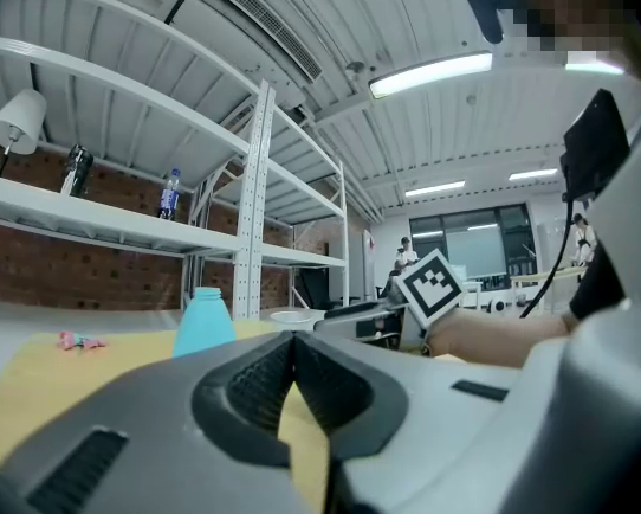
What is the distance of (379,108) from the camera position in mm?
1775

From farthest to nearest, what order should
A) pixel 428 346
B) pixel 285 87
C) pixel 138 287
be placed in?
pixel 285 87, pixel 138 287, pixel 428 346

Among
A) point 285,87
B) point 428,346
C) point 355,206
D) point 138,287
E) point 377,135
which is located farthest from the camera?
point 355,206

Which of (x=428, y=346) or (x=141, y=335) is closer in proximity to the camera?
(x=428, y=346)

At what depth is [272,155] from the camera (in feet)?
4.151

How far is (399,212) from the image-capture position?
4.947m

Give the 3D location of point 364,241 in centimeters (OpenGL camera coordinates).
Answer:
(58.1, 20.4, -231.9)

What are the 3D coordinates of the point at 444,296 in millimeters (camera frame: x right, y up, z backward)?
(137, -45, -181)

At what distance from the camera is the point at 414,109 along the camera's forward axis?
68.65 inches

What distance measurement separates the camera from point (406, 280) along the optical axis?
19.8 cm

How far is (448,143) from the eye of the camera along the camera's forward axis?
7.536ft

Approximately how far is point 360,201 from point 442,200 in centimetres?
273.5

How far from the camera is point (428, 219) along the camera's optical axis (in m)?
4.756

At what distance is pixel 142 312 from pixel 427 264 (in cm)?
116.5

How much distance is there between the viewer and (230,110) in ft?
2.568

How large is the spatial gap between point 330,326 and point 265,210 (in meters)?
1.331

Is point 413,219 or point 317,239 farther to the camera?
point 413,219

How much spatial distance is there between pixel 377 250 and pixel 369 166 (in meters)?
2.668

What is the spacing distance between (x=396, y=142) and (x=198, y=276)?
121.05 inches

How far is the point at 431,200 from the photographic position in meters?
4.578

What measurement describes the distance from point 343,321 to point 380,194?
4556mm

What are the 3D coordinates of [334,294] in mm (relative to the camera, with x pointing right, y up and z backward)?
(187, -503, -2407)

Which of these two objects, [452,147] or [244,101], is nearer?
[244,101]
